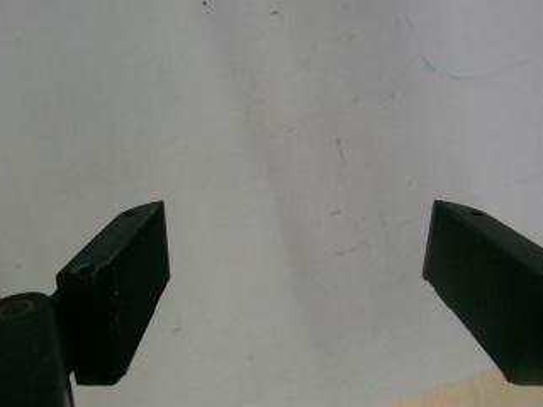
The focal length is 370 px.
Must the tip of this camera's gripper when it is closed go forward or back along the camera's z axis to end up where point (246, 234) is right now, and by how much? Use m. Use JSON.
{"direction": "forward", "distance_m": 0.122}

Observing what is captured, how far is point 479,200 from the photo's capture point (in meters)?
0.240

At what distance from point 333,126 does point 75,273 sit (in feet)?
0.613

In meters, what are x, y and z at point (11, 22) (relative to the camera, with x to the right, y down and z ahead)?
(-0.150, -0.104, 0.207)

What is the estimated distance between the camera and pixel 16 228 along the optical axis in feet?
0.739

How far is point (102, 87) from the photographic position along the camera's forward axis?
0.707ft

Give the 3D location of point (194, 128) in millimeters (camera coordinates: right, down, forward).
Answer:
(-47, -46, 222)

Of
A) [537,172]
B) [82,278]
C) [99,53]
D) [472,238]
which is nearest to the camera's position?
[82,278]

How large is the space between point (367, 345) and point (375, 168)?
0.119 m

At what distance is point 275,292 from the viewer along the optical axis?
0.241 m

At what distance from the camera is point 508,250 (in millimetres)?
76

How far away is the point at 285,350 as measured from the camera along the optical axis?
248 millimetres

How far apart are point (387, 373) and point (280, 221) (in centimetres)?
13.1

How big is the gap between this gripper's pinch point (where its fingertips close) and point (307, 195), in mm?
122

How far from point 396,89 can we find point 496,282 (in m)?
0.173

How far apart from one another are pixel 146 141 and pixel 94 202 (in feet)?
0.166

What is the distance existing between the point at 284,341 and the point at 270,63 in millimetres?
178

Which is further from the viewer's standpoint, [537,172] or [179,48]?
[537,172]

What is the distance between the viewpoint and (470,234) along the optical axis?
0.284 ft

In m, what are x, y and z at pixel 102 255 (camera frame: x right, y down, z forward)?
(-0.034, 0.010, 0.072)

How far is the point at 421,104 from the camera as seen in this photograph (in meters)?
0.228

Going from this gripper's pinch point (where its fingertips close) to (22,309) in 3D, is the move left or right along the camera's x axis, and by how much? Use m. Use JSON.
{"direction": "left", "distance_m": 0.050}

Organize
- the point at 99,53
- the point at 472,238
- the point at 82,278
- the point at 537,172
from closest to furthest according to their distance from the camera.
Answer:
the point at 82,278
the point at 472,238
the point at 99,53
the point at 537,172

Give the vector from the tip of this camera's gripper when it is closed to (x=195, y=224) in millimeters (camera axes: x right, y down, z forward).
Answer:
(-54, 7, 119)

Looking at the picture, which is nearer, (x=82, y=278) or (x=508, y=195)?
(x=82, y=278)

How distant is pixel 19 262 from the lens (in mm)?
229

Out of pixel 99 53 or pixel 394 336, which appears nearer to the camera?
pixel 99 53
